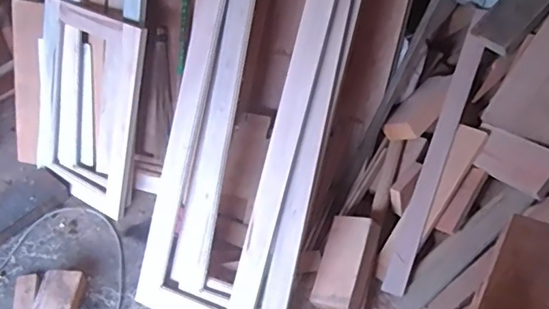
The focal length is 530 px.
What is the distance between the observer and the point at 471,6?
1718mm

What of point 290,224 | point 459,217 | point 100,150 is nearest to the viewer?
point 290,224

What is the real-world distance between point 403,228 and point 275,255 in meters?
0.408

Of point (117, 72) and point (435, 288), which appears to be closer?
point (435, 288)

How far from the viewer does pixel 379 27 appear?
1.615m

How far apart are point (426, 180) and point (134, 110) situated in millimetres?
902

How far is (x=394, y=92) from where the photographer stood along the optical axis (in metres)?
1.592

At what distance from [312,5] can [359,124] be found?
1.480ft

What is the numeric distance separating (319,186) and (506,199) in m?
0.513

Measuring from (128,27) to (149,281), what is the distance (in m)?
0.737

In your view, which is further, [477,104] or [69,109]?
[69,109]

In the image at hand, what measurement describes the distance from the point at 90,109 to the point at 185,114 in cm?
53.3

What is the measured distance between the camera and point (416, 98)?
1.705 m

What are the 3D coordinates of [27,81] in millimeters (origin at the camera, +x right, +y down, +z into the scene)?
(-885, -264, 1810)

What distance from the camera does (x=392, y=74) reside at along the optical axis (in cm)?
161.2

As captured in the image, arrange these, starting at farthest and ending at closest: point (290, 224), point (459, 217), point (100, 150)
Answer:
point (100, 150)
point (459, 217)
point (290, 224)

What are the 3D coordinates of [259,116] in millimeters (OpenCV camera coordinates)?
(-51, -119, 1663)

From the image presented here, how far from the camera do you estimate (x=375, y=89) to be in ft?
5.298

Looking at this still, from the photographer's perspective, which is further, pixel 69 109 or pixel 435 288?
pixel 69 109

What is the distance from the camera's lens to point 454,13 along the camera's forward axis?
5.757 ft

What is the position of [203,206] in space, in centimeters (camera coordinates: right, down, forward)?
(-20.0, 14.5, 145.2)

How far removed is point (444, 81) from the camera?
1.682 meters

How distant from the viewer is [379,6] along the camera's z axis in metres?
1.603
